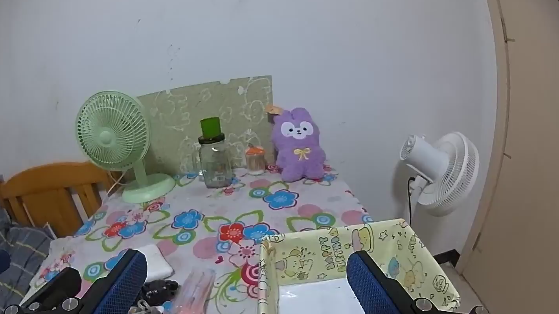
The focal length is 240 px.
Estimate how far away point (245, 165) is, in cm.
79.5
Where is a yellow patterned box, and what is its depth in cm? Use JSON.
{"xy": [303, 257], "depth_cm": 29.5}
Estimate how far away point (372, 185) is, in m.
0.819
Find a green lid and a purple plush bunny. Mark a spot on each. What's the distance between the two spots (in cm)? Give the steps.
Green lid: at (212, 129), depth ≈ 62.1 cm
Purple plush bunny: at (301, 157), depth ≈ 63.0 cm
Gap across the image ≈ 24.8 cm
Depth gap = 63.0 - 62.1 = 0.9 cm
Distance = sqrt(gap across the image^2 + depth gap^2) = sqrt(24.8^2 + 0.9^2) = 24.8 cm
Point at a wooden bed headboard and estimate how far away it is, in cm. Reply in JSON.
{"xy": [46, 188], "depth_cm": 80.7}
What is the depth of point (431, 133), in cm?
72.4
